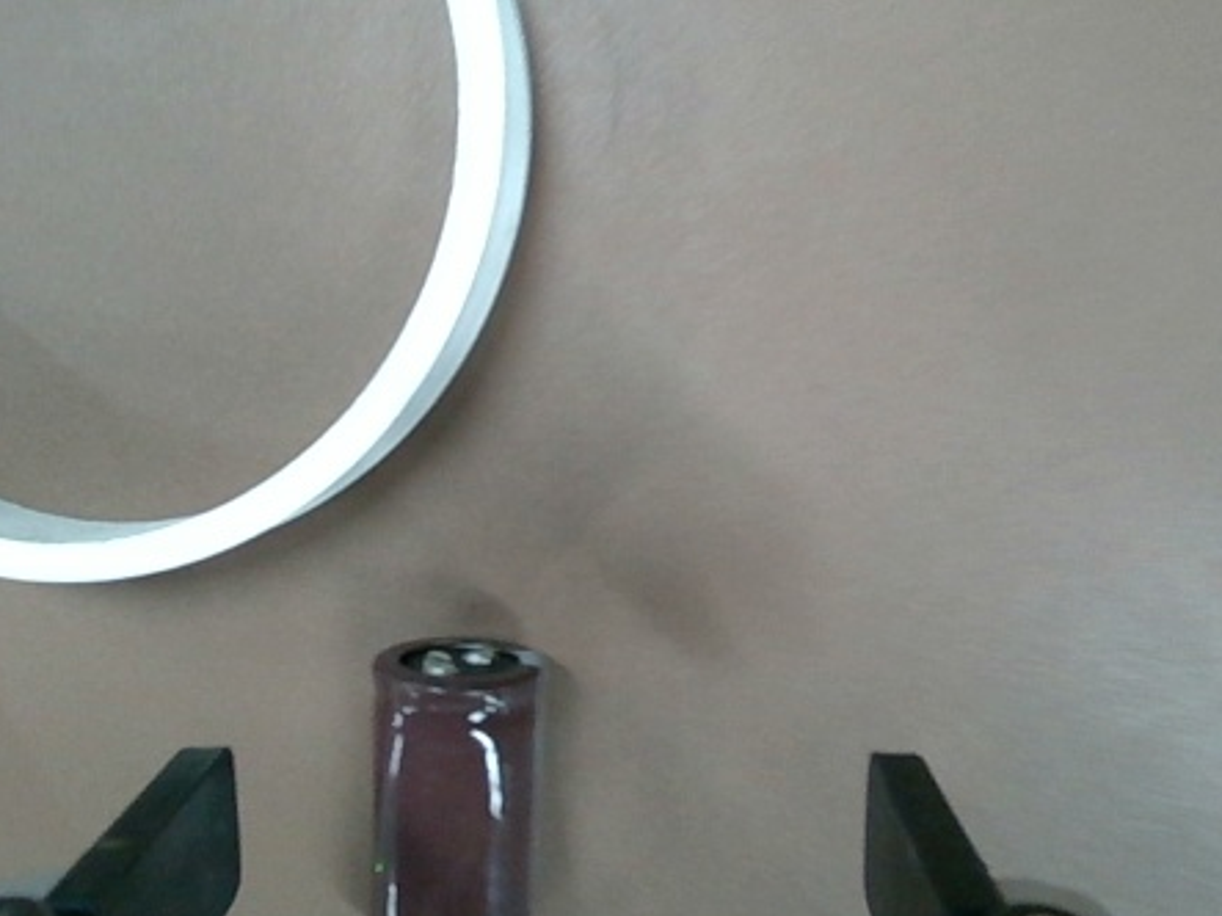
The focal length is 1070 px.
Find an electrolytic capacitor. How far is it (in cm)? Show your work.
Position in the image: (459, 710)
Opposite edges: (376, 835), (530, 838)
Size in pixels = sqrt((530 - 376)^2 + (838 - 835)^2) = 154 px
Physical size ≈ 2.6 cm
Depth = focal length * physical size / size in pixels = 1070 * 2.6 / 154 = 18.1 cm
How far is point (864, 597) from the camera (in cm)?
19.4
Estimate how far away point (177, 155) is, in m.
0.20
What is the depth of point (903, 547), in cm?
19.3
